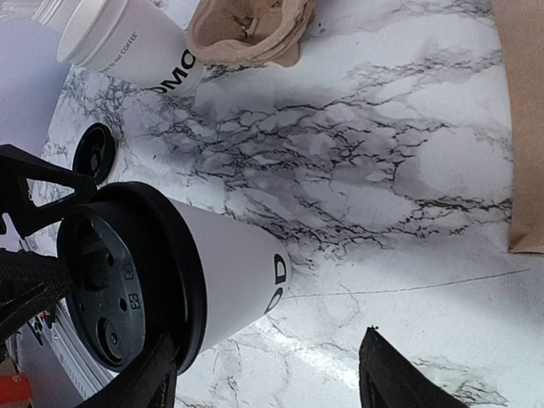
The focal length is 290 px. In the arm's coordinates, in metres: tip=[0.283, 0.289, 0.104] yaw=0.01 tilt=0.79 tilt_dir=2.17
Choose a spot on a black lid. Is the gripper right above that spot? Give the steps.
Black lid: at (95, 152)
Spot straight below the gripper: (340, 305)
Offset right in the picture ≈ -0.315 m
Offset up in the picture ≈ 0.166 m
Picture right, in the arm's axes = (cos(yaw), sin(yaw)) = (cos(0.01), sin(0.01)) = (1.000, 0.010)
Picture up, in the arm's axes = (-sin(yaw), cos(yaw)) = (-0.010, 1.000)
Move = offset right × picture right + offset up × picture up = -0.315 × (1.000, 0.010) + 0.166 × (-0.010, 1.000) = (-0.317, 0.163) m
New position = tip + move = (0.283, 0.289) + (-0.317, 0.163) = (-0.034, 0.452) m
Length of the move = √((-0.317)² + 0.163²) = 0.356 m
Lined up (within 0.02 m)? 0.356 ≥ 0.02, so no
